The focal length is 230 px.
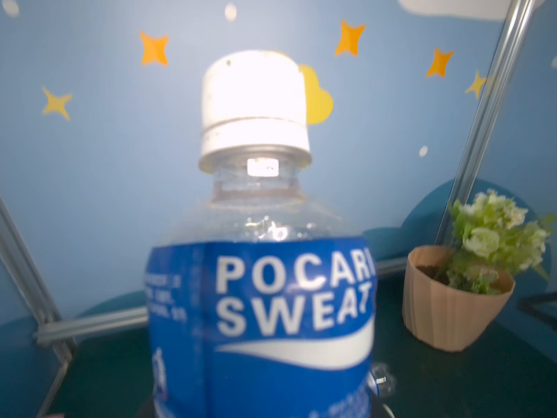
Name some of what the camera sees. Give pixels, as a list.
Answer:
- clear plastic bottle [259,307]

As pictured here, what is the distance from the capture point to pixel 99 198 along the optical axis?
46.4 centimetres

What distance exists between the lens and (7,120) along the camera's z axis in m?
0.37

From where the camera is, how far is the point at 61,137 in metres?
0.41

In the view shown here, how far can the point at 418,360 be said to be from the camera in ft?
1.83

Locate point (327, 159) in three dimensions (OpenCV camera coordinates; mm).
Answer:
(118, -112, 613)

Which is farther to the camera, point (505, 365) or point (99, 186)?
point (505, 365)

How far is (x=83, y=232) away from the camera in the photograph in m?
0.47

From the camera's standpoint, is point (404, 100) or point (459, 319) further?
point (404, 100)

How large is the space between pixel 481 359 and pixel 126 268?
879 millimetres

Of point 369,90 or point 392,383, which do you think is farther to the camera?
point 369,90

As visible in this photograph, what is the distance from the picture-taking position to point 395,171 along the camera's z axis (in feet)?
2.28

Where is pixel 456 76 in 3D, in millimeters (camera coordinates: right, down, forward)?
(424, -295, 644)

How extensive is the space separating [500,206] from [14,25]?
0.93 metres

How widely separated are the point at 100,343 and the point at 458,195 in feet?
3.56

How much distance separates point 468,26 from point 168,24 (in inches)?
25.39

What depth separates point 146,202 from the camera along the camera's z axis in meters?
0.50

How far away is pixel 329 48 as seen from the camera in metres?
0.52
